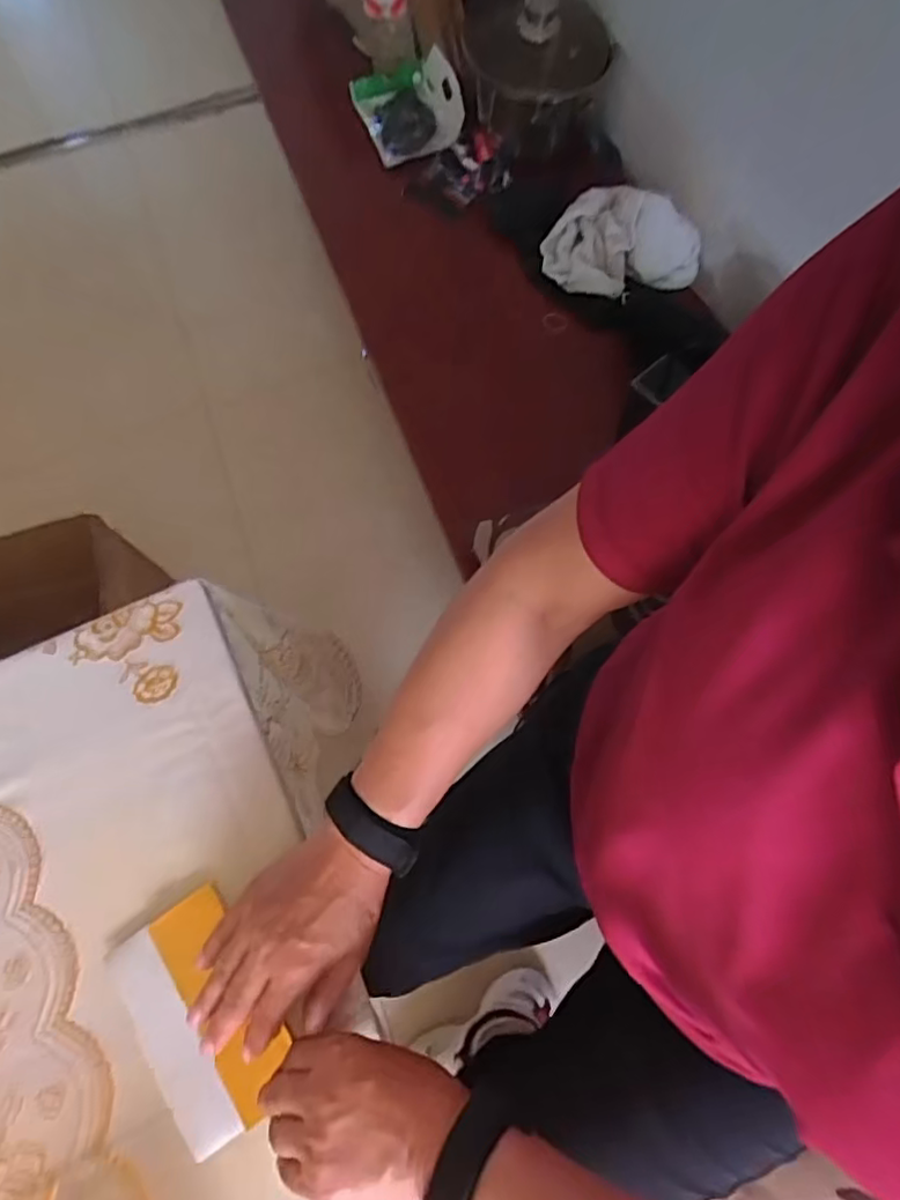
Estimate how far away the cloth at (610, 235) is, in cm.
80.7
